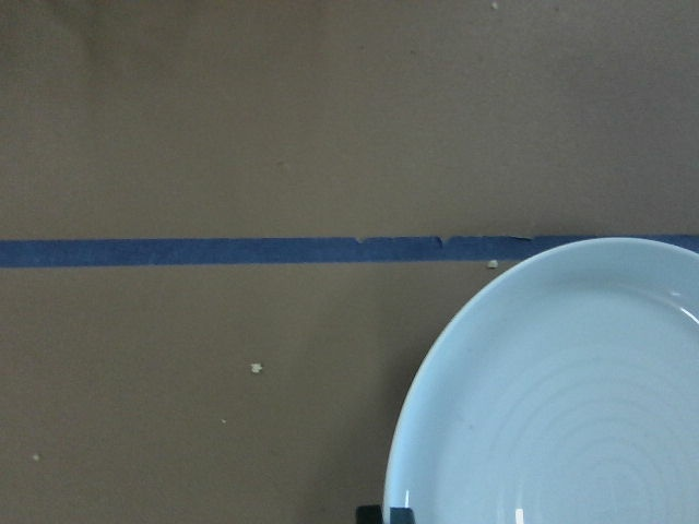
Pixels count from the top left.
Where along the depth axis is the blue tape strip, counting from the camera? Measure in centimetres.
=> 18.0 cm, roughly.
